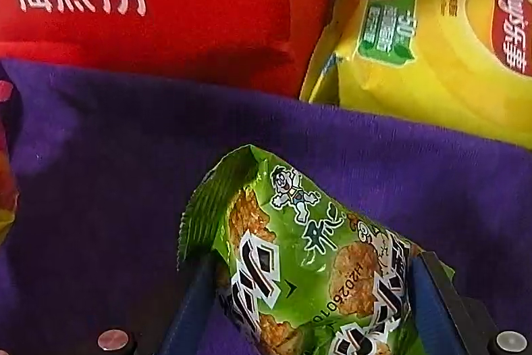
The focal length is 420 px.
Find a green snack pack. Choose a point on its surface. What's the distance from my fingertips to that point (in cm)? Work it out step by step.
Where the fingertips would meet: pixel (315, 268), depth ≈ 12.9 cm
Green snack pack: pixel (312, 280), depth ≈ 9.5 cm
Forward = object depth − fingertip depth = 9.5 − 12.9 = -3.4 cm
Right of the fingertips ≈ -0.1 cm
Down from the fingertips ≈ -0.7 cm
Straight-line distance = √(forward² + right² + down²) = √((-3.4)² + (-0.1)² + (-0.7)²) = 3.5 cm
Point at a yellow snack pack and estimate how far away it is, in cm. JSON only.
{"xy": [447, 51], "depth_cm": 19.6}
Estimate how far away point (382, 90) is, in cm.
19.5
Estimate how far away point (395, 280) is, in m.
0.104
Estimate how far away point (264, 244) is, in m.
0.097
